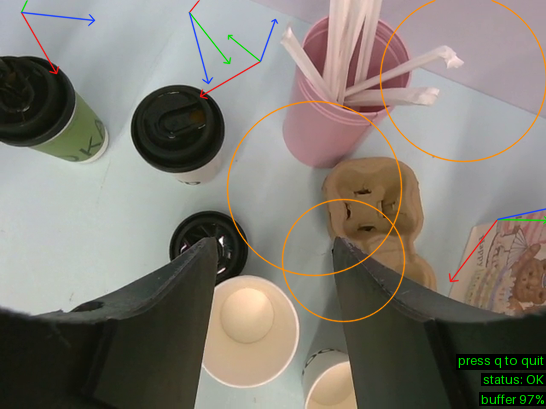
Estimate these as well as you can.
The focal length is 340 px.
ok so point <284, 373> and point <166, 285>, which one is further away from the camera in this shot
Point <284, 373>
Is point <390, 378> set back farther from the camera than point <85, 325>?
Yes
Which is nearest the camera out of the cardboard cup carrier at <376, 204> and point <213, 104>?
Point <213, 104>
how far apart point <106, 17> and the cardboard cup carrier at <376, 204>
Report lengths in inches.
17.7 inches
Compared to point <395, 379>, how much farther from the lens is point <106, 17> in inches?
15.6 inches
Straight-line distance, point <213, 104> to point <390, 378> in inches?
11.8 inches
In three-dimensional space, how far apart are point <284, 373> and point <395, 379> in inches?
14.0 inches
